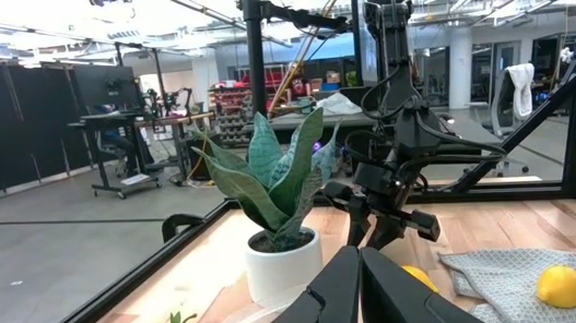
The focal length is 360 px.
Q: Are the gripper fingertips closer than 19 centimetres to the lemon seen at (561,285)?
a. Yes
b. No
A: b
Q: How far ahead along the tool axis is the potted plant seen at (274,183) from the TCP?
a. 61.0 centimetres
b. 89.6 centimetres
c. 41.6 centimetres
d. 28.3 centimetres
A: d
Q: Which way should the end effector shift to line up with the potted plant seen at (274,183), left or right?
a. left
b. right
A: a
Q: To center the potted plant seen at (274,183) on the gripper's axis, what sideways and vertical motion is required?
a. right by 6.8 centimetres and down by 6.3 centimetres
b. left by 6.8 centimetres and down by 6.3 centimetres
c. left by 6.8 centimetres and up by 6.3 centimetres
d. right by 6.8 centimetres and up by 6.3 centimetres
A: b
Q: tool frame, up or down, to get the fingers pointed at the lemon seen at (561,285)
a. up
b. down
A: b
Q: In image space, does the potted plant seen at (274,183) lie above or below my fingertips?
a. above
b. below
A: a
